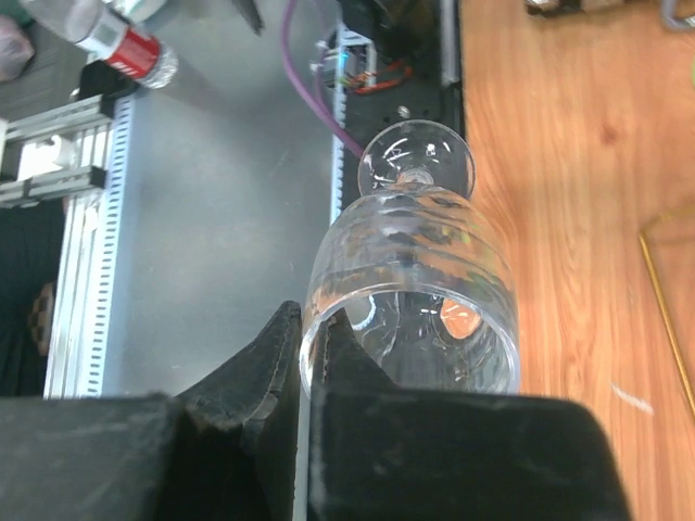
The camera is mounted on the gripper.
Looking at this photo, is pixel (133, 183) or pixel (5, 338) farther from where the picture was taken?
pixel (5, 338)

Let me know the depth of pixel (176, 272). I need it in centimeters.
57.8 centimeters

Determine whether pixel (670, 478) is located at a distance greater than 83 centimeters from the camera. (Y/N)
N

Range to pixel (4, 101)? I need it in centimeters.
245.5 centimeters

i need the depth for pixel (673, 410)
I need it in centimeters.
34.6 centimeters

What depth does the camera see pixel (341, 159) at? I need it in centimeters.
49.9 centimeters

